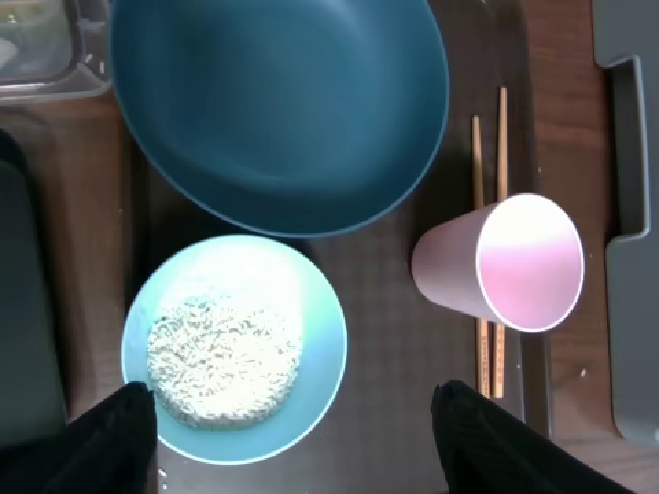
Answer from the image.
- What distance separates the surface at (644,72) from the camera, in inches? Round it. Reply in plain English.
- The depth of the surface at (644,72) is 15in.
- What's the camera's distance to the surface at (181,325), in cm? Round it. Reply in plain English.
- Relative to the camera, the surface at (181,325) sits at a depth of 25cm.
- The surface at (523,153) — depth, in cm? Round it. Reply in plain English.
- The surface at (523,153) has a depth from the camera of 37cm.
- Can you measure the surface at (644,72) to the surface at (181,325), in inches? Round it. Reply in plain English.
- The segment joining the surface at (644,72) and the surface at (181,325) has a length of 16in.
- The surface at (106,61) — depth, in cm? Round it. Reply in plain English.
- The distance between the lens and the surface at (106,61) is 26cm.
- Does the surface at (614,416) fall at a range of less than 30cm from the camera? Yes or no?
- No
